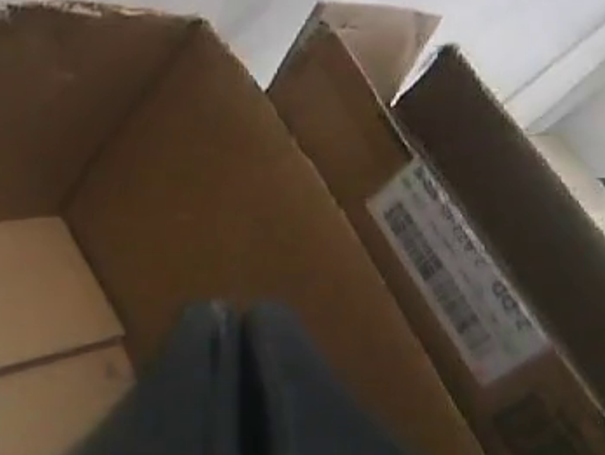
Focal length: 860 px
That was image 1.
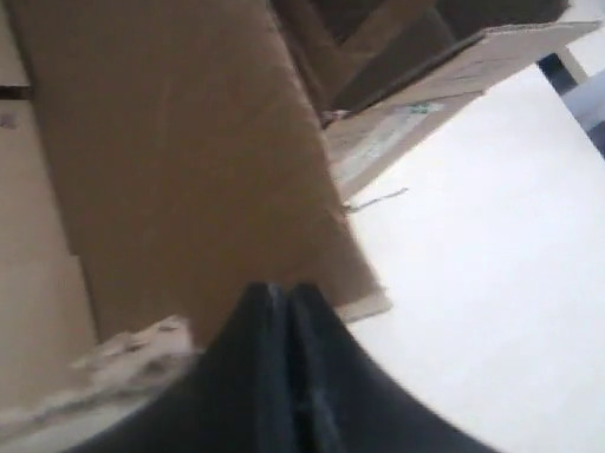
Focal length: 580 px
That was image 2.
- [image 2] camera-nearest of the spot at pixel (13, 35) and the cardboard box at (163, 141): cardboard box at (163, 141)
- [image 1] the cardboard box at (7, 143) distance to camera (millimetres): 454
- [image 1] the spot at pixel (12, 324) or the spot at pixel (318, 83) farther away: spot at pixel (12, 324)
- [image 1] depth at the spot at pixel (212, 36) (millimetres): 448
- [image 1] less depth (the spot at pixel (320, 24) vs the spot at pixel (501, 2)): spot at pixel (320, 24)
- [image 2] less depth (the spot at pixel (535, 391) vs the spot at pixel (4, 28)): spot at pixel (4, 28)
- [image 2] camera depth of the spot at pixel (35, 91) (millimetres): 362
